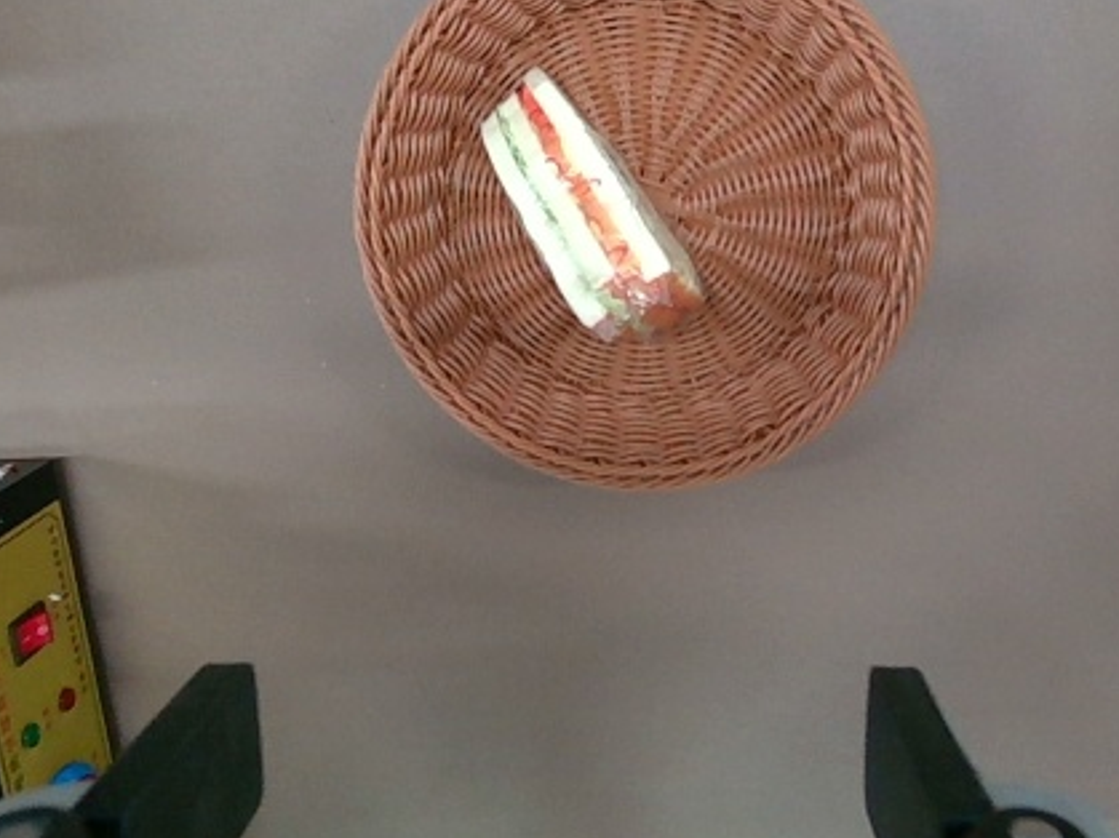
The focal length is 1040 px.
Prompt: Which one is the better candidate to cover up the other by being placed over it, the sandwich or the basket at pixel column 757, row 102?
Response: the basket

Prompt: Which would hide a larger part of the camera image when carried close to the lens, the sandwich or the basket at pixel column 757, row 102?
Response: the basket

Prompt: If the centre marker had to be moved to sit on the basket at pixel column 757, row 102, should the marker go right or left?
Response: right

